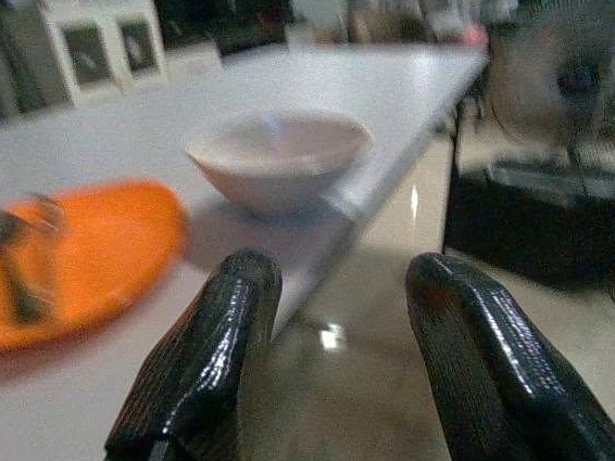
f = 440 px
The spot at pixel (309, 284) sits 29.9 cm from the camera.
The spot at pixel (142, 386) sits 6.3 cm from the camera.
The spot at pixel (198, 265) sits 31.9 cm from the camera.
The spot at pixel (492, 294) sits 7.5 cm from the camera.
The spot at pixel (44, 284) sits 30.1 cm from the camera.
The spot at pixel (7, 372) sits 24.2 cm from the camera.
